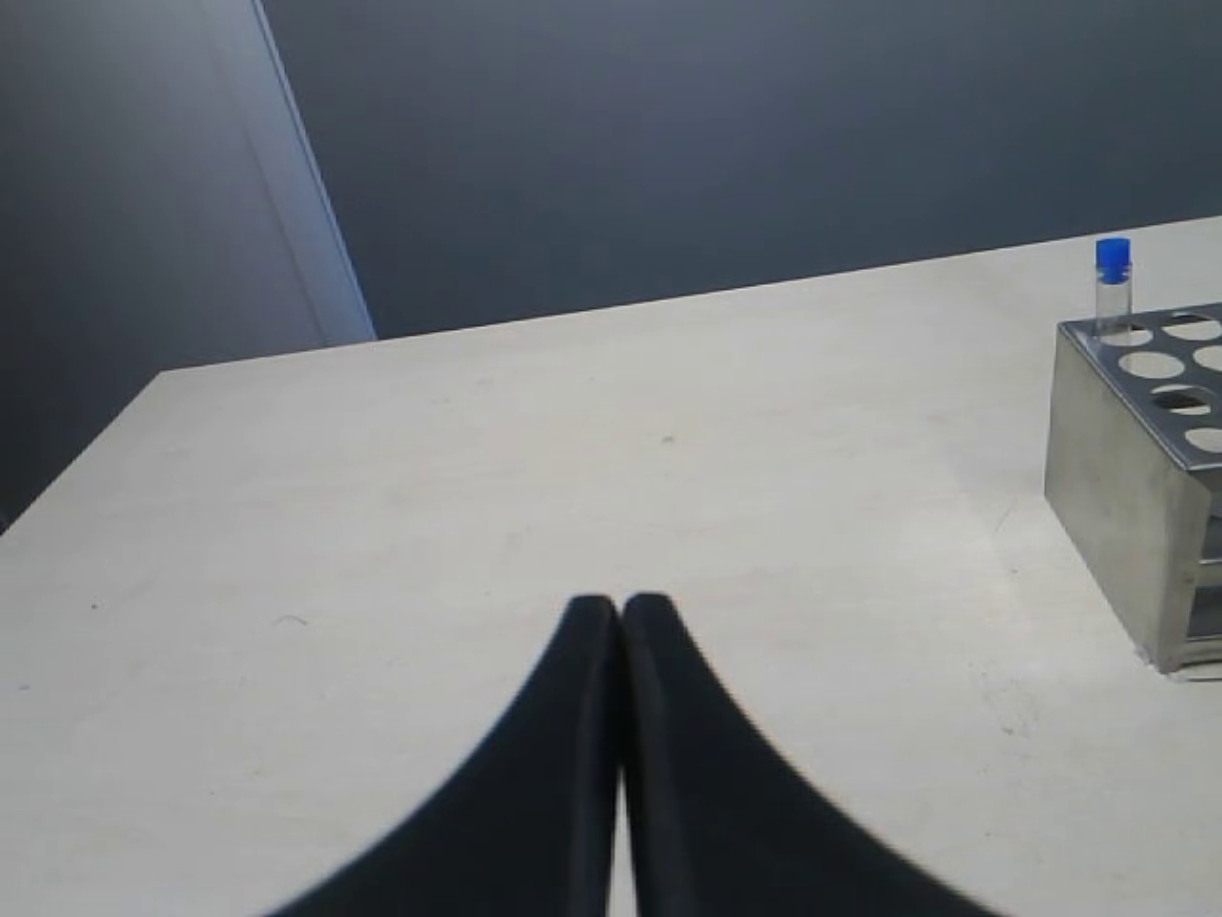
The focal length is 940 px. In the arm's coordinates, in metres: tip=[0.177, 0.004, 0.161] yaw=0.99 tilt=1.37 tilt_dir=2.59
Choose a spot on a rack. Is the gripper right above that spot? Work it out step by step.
Rack: pixel (1108, 480)
Spot straight below the gripper: below the picture
Error right in the picture: about 0.172 m
Error up in the picture: about 0.214 m
Picture right, in the arm's axes = (cos(yaw), sin(yaw)) = (cos(0.99), sin(0.99)) = (0.549, 0.836)
Picture up, in the arm's axes = (-sin(yaw), cos(yaw)) = (-0.836, 0.549)
Move = error right * picture right + error up * picture up = 0.172 * (0.549, 0.836) + 0.214 * (-0.836, 0.549) = (-0.084, 0.261) m
Goal = tip + move = (0.177, 0.004) + (-0.084, 0.261) = (0.093, 0.265) m
Length of the move = sqrt((-0.084)^2 + 0.261^2) = 0.274 m
Lined up (within 0.02 m)? 0.274 >= 0.02, so no
